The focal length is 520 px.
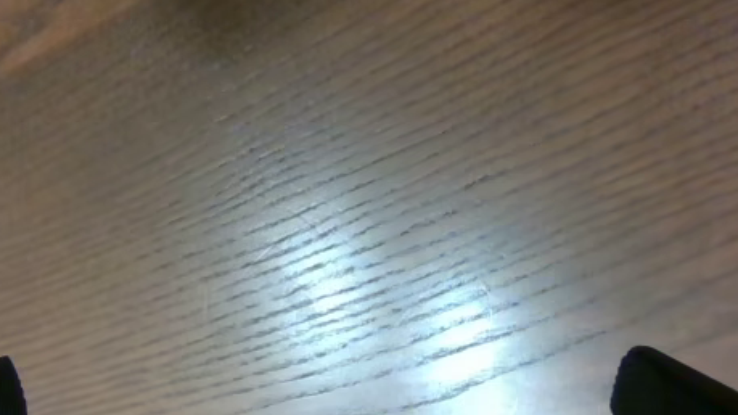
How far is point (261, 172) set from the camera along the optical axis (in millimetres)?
165

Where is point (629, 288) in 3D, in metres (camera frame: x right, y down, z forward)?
(0.082, 0.026, 0.170)

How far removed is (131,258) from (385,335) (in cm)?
9.5

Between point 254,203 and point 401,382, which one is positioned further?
point 401,382

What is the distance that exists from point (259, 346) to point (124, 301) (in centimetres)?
5.4

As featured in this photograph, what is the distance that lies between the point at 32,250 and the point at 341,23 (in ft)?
0.465

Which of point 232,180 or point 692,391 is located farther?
point 232,180

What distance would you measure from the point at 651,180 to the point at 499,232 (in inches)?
1.78

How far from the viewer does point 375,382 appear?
0.195 meters

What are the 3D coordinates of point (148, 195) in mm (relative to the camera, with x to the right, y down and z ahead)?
(-75, -4, 172)

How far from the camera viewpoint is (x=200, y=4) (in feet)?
0.480

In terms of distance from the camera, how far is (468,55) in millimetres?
146

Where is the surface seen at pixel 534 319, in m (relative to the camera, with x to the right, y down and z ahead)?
(0.055, 0.037, 0.178)

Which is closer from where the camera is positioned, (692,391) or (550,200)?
(692,391)

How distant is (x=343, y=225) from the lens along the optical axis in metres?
0.170

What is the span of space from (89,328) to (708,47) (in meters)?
0.225

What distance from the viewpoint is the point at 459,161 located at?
15.9cm

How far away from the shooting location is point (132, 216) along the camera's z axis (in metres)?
0.176

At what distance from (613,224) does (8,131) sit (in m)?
0.198

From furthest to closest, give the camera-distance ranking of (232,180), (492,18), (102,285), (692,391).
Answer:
(102,285)
(232,180)
(492,18)
(692,391)

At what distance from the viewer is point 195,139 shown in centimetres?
16.3

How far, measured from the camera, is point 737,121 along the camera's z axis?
0.485 feet

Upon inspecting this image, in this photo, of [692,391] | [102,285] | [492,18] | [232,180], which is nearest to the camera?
[692,391]
